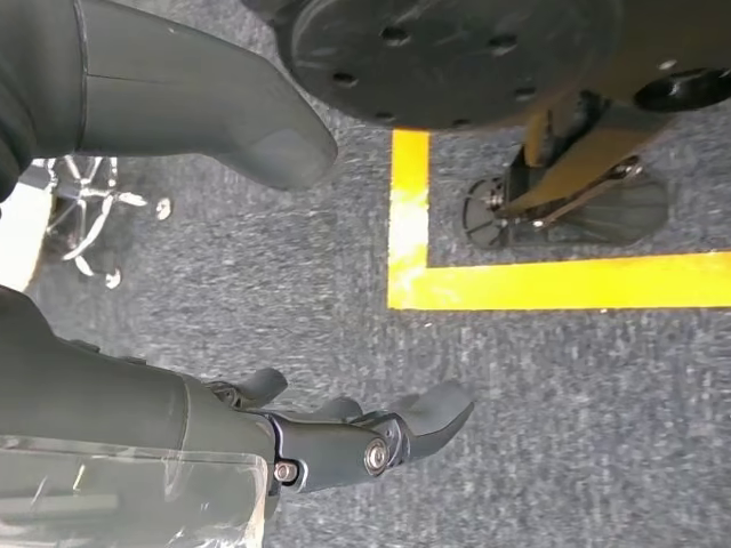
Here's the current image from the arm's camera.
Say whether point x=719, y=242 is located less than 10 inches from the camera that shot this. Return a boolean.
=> False
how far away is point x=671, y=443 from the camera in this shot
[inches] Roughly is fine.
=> Around 22 inches.
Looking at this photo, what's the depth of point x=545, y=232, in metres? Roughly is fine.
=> Around 0.65 metres.
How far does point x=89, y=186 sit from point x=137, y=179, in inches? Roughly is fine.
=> Around 4 inches.
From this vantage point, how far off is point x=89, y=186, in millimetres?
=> Around 1057 millimetres.
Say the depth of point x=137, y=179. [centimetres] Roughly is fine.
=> Around 109 centimetres.
